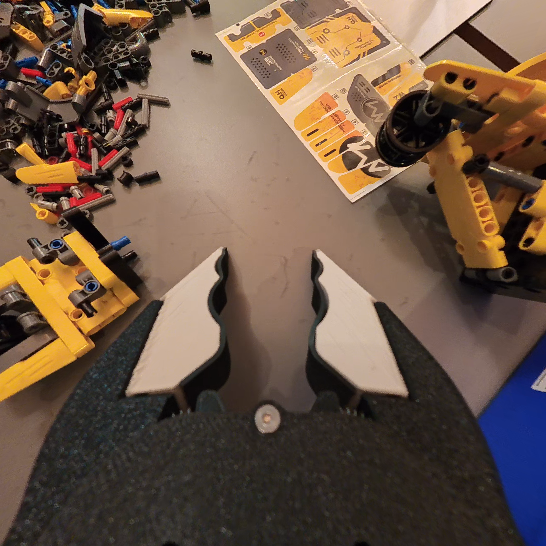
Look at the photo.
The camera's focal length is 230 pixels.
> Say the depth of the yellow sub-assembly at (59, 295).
12.8 cm
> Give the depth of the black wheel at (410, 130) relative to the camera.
11.9 cm
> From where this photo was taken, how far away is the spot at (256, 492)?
4.2 cm
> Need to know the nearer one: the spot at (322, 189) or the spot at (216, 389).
the spot at (216, 389)
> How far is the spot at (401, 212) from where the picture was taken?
16.4 cm
